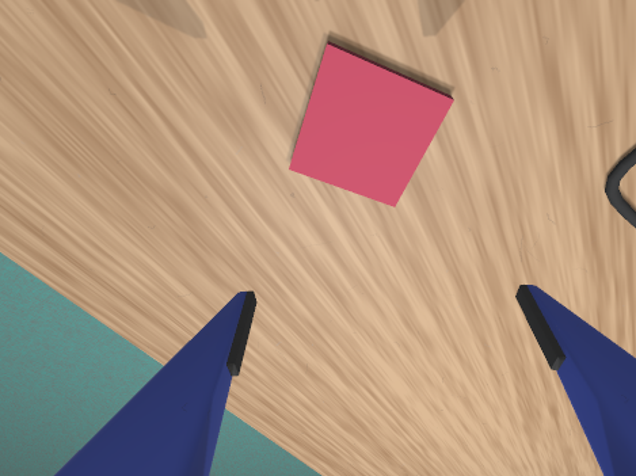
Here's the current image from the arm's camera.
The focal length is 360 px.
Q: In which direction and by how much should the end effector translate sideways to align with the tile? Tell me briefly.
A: About 0.1 centimetres left, I think.
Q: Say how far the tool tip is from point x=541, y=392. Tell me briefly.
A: roughly 32.5 centimetres
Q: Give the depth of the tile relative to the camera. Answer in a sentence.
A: That's 18.4 centimetres.
